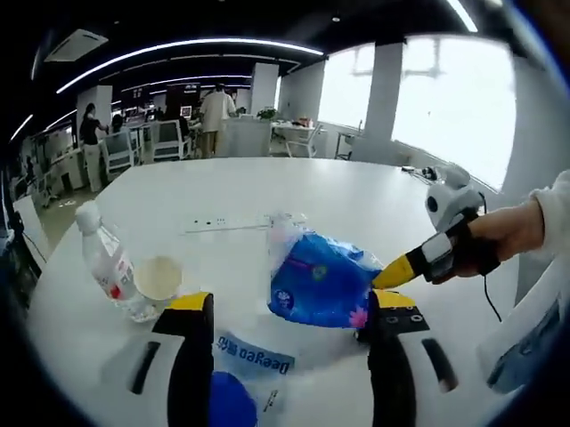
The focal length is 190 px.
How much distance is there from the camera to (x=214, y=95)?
203.9 cm

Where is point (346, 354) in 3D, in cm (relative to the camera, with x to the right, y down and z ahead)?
(7.4, 18.9, 18.7)

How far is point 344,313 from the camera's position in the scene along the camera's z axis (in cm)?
15.4

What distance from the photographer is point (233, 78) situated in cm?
462.7

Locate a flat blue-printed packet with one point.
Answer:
(240,373)

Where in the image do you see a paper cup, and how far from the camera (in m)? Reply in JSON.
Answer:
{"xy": [158, 278], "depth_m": 0.169}

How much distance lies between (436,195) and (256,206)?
41.9 centimetres

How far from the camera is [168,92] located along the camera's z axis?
7.061 feet

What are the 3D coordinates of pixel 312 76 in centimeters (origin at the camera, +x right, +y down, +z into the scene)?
(56.3, -357.1, 402.5)

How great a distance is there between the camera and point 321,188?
666 mm

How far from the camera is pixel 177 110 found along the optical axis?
2.136m

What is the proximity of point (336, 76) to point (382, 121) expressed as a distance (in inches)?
72.33

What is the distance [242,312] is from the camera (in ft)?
0.765

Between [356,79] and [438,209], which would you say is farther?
[356,79]

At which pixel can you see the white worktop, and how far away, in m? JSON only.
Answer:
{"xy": [293, 190], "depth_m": 0.619}

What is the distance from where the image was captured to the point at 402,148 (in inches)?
86.34

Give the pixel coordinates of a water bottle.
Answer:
(109, 268)

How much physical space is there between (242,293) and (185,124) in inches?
106.42

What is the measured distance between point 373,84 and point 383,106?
1.608 ft

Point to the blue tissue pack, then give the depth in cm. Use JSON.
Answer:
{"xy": [322, 280], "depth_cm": 15.6}

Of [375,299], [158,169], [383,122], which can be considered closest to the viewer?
[375,299]

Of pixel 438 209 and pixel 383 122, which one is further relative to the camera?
pixel 383 122
